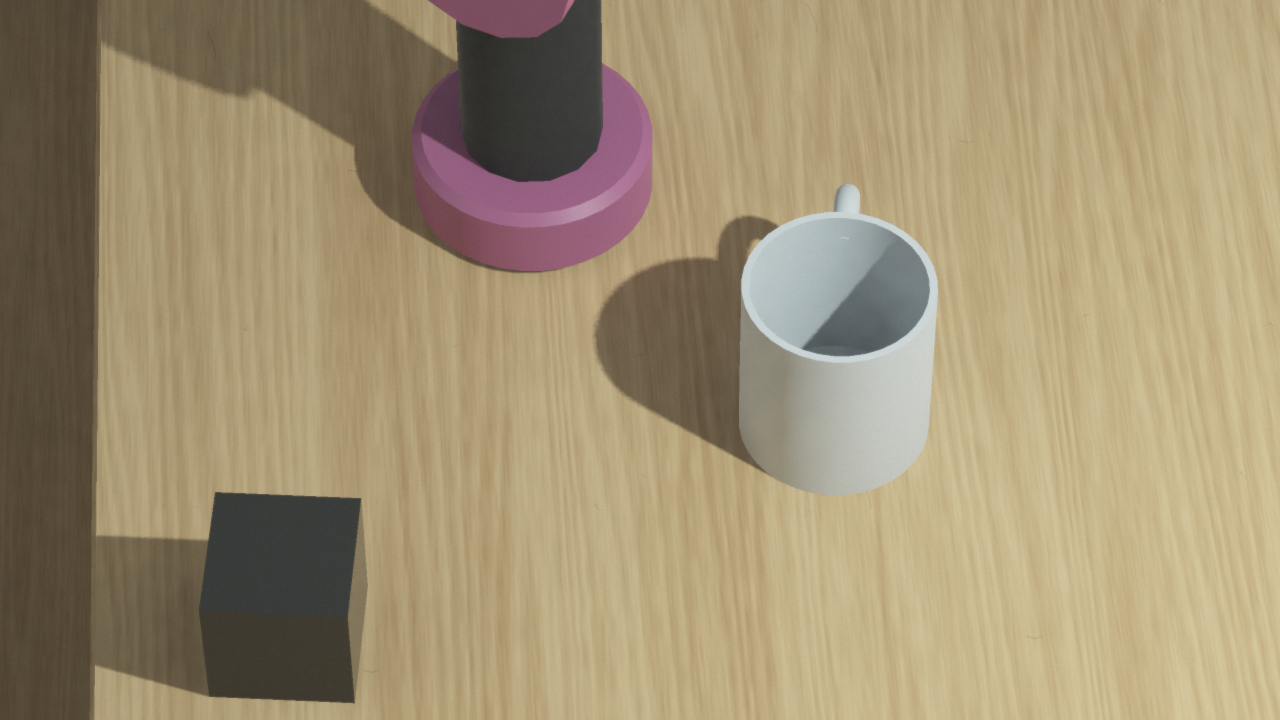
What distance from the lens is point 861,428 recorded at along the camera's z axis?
6.274ft

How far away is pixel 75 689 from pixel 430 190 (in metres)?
0.874

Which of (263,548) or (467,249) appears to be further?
(467,249)

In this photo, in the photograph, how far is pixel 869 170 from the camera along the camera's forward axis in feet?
6.723

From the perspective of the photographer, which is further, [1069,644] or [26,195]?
[26,195]

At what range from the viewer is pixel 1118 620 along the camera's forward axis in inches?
75.00

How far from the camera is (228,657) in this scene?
186.3 centimetres

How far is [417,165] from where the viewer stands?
2.010 meters

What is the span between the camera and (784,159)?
2053 millimetres

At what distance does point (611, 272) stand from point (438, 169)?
0.081 meters

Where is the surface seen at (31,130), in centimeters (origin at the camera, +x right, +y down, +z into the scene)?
(-37.5, -14.1, 307.3)

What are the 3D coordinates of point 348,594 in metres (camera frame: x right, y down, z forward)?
(-0.108, 0.087, 1.845)

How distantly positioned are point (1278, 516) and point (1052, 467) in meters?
0.090

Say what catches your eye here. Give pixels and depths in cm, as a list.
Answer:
- mug [836, 310]: 196.8 cm

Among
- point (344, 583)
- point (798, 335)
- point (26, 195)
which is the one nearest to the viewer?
point (344, 583)

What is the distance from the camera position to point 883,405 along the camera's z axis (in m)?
1.906

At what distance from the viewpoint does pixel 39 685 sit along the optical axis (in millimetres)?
2810

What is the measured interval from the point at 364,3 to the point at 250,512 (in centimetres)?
31.8
